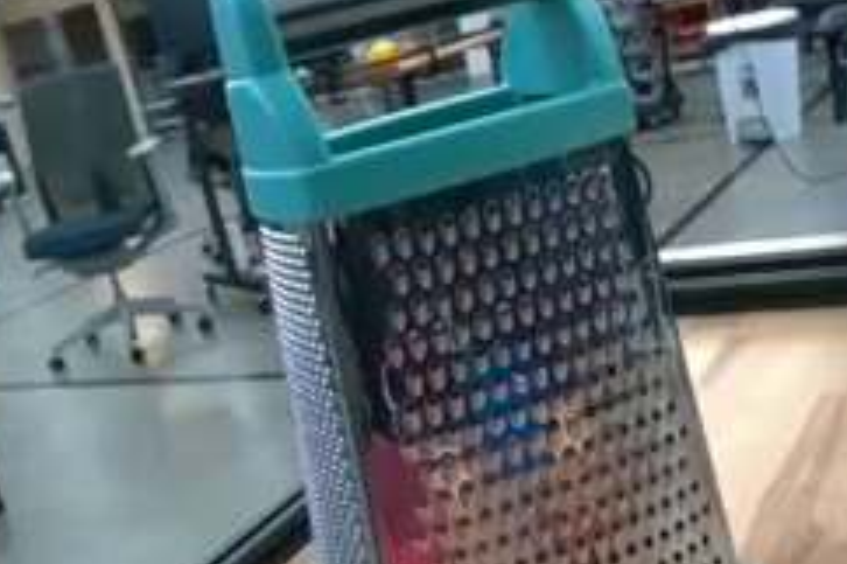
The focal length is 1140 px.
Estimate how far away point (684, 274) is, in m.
0.810
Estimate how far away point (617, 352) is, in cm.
34.2
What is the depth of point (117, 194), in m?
4.327
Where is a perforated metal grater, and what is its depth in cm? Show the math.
Pixel: (505, 453)
Opposite edges: (280, 347), (660, 283)
Size in the image = √((660 − 280)² + (347 − 283)²) = 385 px
Real size ≈ 11.7 cm
Distance from the camera = focal length × real size ÷ size in the image = 1140 × 11.7 ÷ 385 = 34.6 cm
